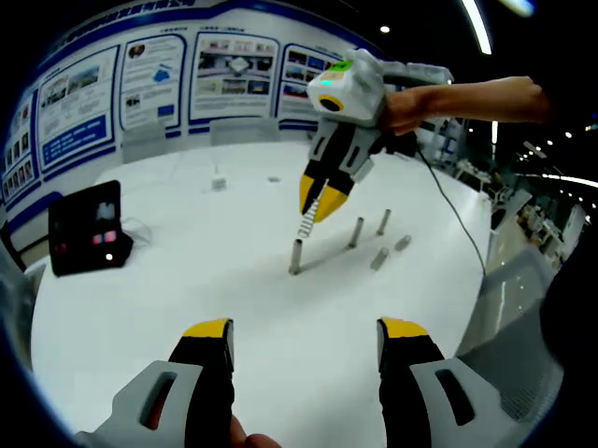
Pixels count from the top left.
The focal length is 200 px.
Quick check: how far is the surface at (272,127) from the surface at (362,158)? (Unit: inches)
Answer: 42.2
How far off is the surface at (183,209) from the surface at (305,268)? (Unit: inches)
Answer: 11.9
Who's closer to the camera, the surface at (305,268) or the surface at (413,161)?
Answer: surface at (305,268)
